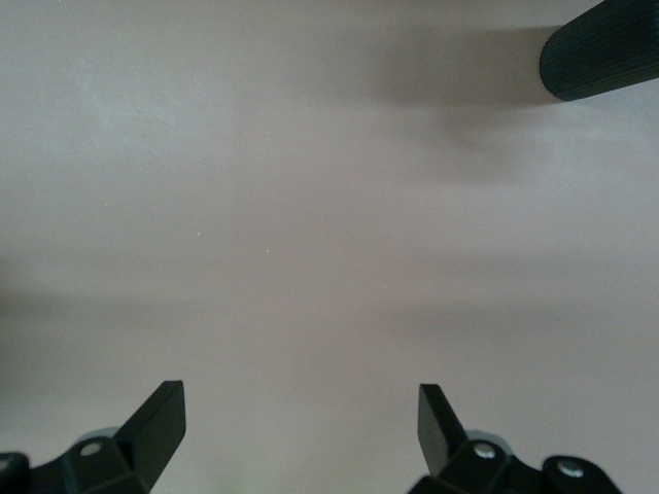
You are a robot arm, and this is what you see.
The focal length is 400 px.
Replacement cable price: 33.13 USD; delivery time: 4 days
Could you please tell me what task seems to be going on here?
No clear task can be made out, as the gripper is open and holding nothing over a mostly bare surface.
I need to center on the black ribbed cylinder seen at [601, 51]. Shift left or right?
right
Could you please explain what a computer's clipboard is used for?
It temporarily holds copied or cut content so that it can be pasted elsewhere.
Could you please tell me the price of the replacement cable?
The replacement cable costs 33.13 USD.
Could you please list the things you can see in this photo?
Two black gripper fingers, a dark ribbed cylinder, a pale surface
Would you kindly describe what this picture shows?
A pale, slightly shiny surface is seen with two black gripper fingers at the bottom and part of a dark ribbed cylinder at the top right.
Suppose you drive the end effector forward by 60 centimeters. Would you still come up short of the black ribbed cylinder seen at [601, 51]? Return a boolean.
false
